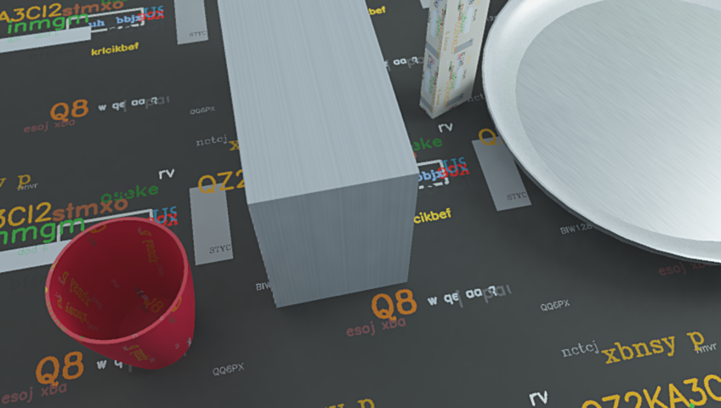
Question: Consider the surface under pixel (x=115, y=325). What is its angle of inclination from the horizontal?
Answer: 76°.

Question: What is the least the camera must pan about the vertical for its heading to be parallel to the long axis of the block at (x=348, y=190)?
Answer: 11°.

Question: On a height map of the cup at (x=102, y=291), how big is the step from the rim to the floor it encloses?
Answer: 6.7 cm.

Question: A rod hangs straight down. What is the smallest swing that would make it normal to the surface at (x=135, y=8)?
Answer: 0°.

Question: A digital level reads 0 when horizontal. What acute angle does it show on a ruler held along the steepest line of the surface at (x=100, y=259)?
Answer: 81°.

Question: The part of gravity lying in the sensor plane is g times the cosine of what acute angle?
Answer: 58°.

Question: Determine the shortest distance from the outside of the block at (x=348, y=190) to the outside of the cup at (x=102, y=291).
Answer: 3.5 cm.

